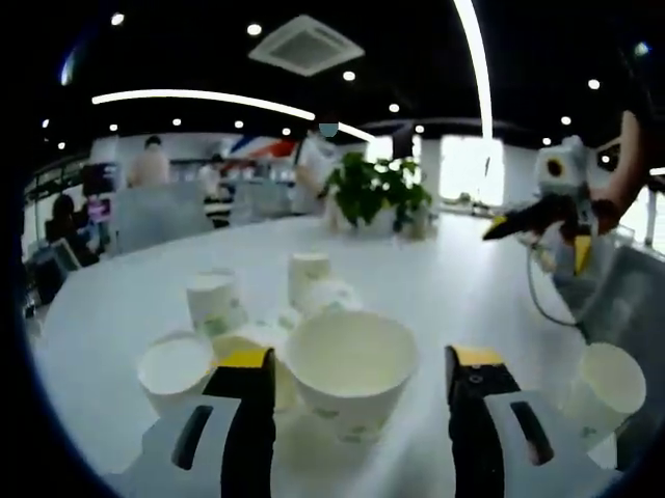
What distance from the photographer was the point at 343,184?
28.31 inches

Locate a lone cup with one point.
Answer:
(606, 384)

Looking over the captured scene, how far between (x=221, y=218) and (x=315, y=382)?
8.555ft

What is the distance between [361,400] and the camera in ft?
0.275

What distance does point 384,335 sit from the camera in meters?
0.122

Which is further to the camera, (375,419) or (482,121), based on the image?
(482,121)

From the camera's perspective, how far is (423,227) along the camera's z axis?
752 millimetres

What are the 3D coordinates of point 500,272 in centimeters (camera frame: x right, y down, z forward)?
(34.8, 4.0, 44.8)

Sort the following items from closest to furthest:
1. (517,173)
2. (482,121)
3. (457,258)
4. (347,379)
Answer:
1. (347,379)
2. (457,258)
3. (482,121)
4. (517,173)

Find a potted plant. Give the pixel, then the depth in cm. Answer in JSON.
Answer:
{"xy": [376, 192], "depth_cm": 69.6}

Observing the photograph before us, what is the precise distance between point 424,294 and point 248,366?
315 millimetres

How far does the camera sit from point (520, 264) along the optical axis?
20.12 inches

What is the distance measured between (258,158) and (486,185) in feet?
18.362

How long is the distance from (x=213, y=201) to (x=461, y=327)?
412.2cm

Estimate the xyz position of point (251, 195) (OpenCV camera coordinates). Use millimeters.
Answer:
(-1119, -654, 2173)

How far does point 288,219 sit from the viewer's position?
1174mm

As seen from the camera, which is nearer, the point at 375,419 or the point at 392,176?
the point at 375,419

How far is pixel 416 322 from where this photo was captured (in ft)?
0.894

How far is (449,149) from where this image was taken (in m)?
4.705
